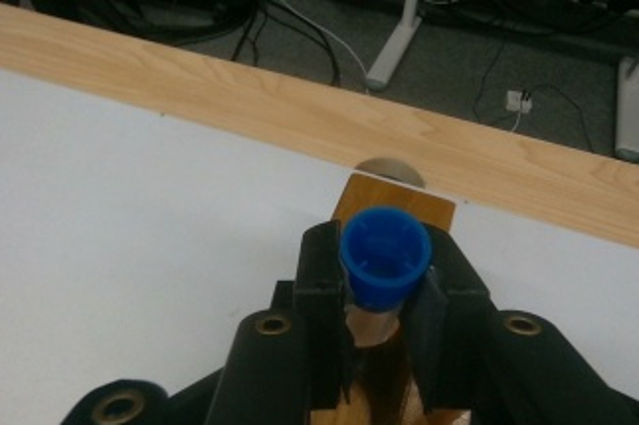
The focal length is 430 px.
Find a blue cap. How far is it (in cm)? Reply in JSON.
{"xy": [386, 246], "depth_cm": 9.3}
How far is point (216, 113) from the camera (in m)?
0.32
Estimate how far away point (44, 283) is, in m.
0.21
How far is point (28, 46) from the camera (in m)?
0.35
